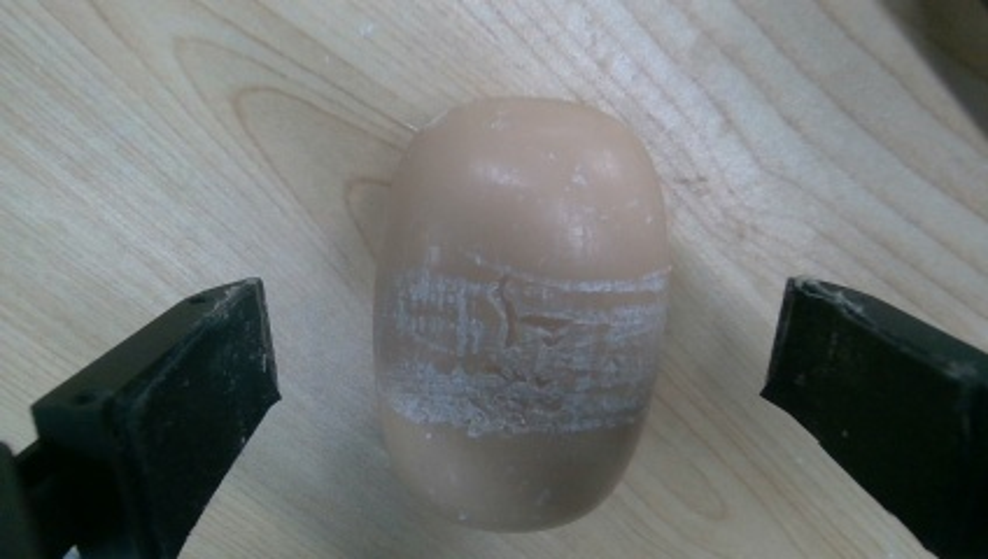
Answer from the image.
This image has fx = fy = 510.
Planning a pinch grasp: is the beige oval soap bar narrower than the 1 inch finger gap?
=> No
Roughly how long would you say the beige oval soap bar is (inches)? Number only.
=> 3.3
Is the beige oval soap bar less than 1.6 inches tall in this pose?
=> Yes
